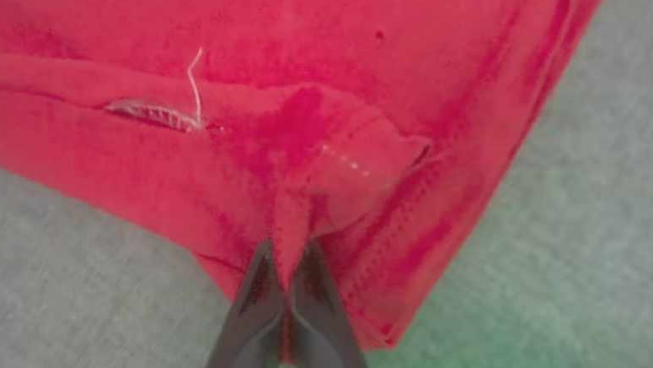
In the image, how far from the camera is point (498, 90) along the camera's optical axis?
110 millimetres

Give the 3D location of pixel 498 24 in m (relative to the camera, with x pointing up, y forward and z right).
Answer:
(0.041, 0.112, 0.044)

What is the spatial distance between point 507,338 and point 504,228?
27mm

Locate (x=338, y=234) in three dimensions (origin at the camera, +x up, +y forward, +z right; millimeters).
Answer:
(-13, 104, 3)

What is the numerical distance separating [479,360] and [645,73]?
8.8 centimetres

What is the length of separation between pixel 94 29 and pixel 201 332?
3.55 inches

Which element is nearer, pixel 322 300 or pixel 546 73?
pixel 322 300

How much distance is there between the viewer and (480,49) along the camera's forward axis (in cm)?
11.2

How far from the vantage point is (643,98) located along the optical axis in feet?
0.387

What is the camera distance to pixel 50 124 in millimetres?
109

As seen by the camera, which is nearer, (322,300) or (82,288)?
(322,300)

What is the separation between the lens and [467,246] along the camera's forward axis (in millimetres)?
109

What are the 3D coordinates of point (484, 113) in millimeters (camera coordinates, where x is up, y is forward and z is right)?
(17, 109, 39)

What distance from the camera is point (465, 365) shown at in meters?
0.106

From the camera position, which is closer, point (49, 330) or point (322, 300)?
point (322, 300)

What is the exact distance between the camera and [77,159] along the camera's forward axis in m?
0.110

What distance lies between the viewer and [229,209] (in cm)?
10.7

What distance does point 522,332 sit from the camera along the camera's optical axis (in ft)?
0.353

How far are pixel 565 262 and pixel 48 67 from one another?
0.481 feet

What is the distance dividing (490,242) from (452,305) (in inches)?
0.73

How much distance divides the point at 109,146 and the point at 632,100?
0.141m
